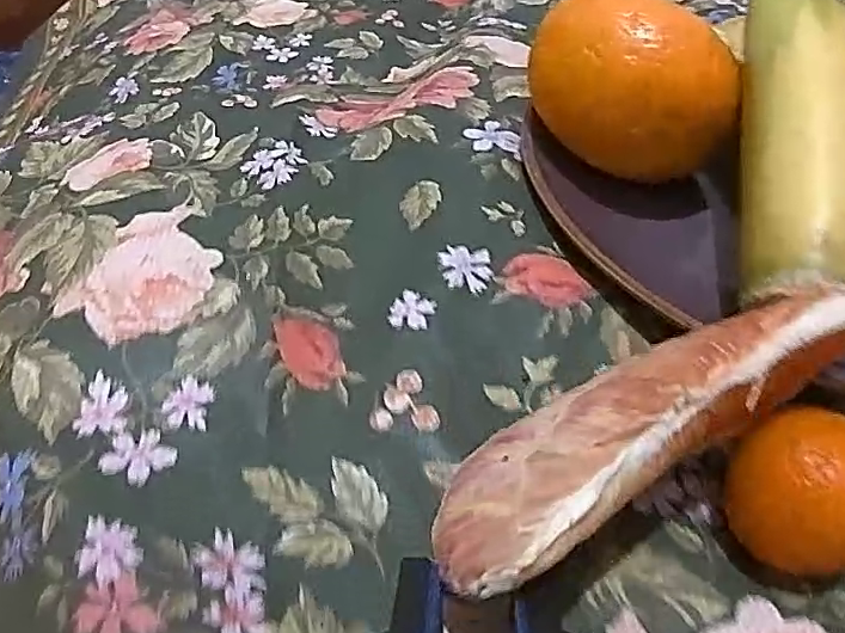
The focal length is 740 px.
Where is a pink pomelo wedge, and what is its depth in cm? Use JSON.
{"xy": [555, 474], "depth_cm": 11.5}
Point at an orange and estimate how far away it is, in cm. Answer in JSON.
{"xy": [629, 75], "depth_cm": 17.8}
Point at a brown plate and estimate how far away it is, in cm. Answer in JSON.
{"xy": [661, 243], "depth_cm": 19.9}
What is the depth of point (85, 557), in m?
0.117
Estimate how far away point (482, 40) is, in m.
0.300
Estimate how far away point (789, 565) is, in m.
0.133
